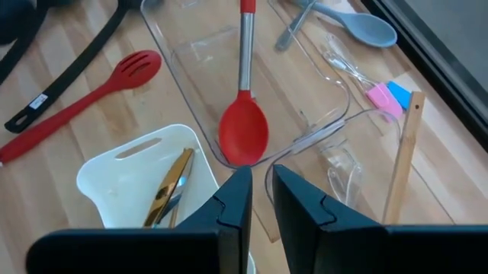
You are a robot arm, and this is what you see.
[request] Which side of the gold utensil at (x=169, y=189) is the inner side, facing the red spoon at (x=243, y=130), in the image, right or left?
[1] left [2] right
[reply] 2
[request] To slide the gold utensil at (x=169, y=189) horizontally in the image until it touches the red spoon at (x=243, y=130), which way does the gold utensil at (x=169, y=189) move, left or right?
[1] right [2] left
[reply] 1
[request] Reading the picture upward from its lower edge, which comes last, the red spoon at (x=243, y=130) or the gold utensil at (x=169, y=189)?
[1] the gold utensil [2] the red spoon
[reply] 2
